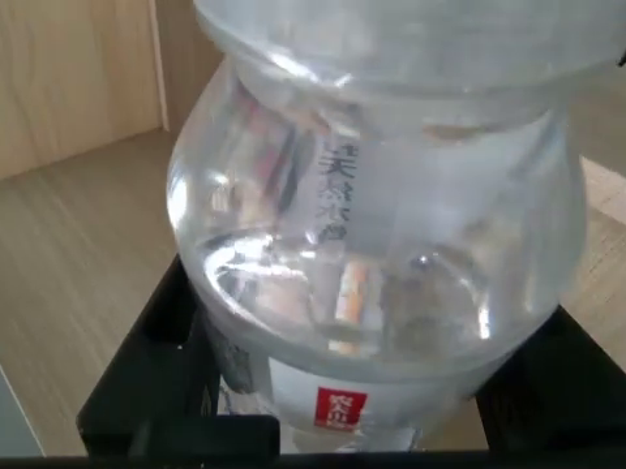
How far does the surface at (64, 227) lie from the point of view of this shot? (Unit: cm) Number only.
50.6
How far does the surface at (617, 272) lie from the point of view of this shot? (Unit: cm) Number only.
41.3
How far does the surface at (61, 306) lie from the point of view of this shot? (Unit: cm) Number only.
43.1
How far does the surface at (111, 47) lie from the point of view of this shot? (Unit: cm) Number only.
53.3
